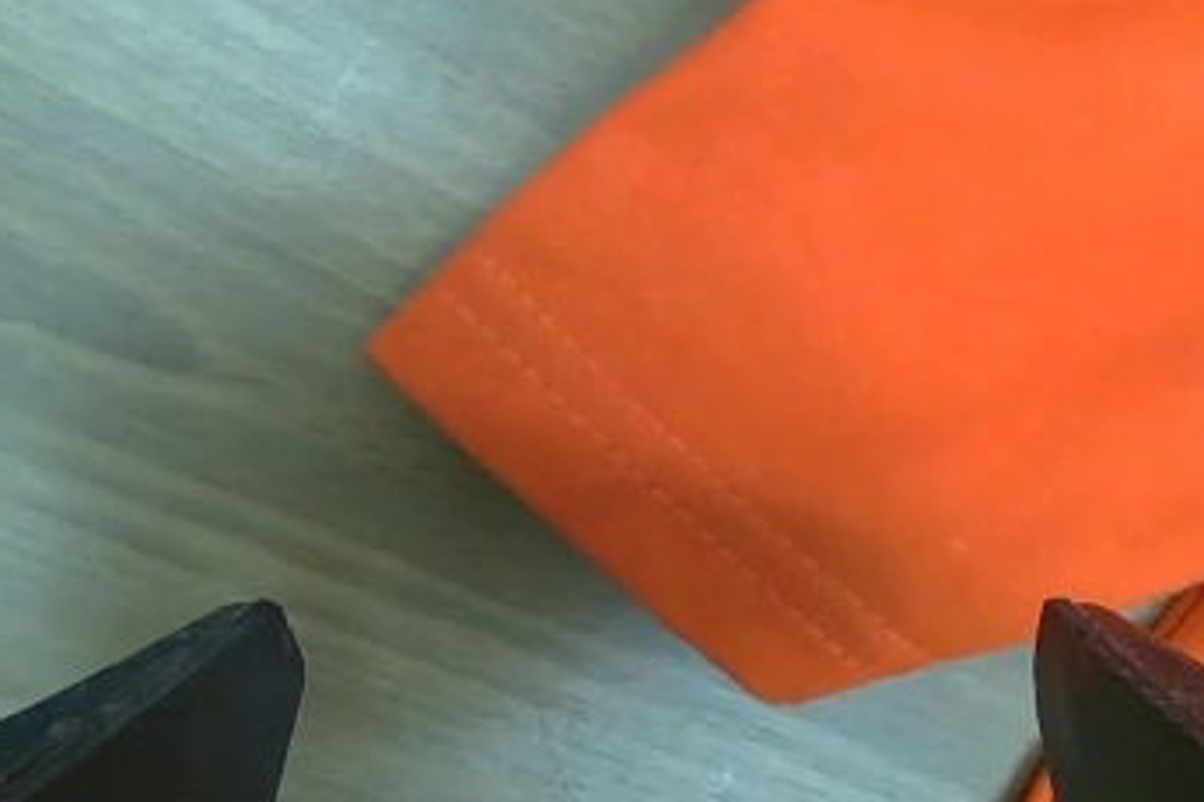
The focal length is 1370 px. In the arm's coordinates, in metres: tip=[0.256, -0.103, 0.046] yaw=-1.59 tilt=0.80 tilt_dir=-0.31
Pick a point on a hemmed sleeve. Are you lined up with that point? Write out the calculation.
Hemmed sleeve: pixel (988, 257)
Going straight down, the gripper lands at: (598, 576)
Error right in the image: about 0.052 m
Error up in the image: about 0.042 m
Image right, in the arm's axes = (cos(yaw), sin(yaw)) = (cos(-1.59), sin(-1.59)) = (-0.019, -1.000)
Image up, in the arm's axes = (-sin(yaw), cos(yaw)) = (1.000, -0.019)
Move = error right * image right + error up * image up = 0.052 * (-0.019, -1.000) + 0.042 * (1.000, -0.019) = (0.041, -0.053) m
Goal = tip + move = (0.256, -0.103) + (0.041, -0.053) = (0.297, -0.156) m
Distance to move = sqrt(0.041^2 + (-0.053)^2) = 0.067 m
Lined up (within 0.02 m)? 0.067 >= 0.02, so no
